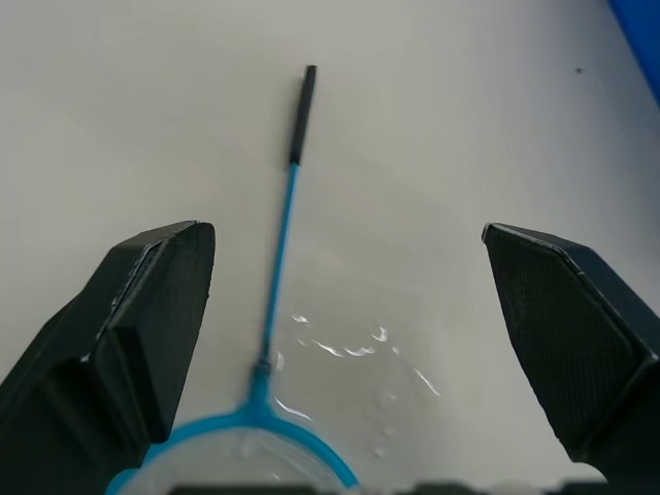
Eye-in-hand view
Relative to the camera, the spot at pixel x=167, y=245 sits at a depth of 2.9 inches.
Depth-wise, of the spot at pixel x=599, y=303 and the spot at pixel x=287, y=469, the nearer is the spot at pixel x=599, y=303.
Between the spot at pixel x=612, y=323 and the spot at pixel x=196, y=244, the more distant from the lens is the spot at pixel x=196, y=244.
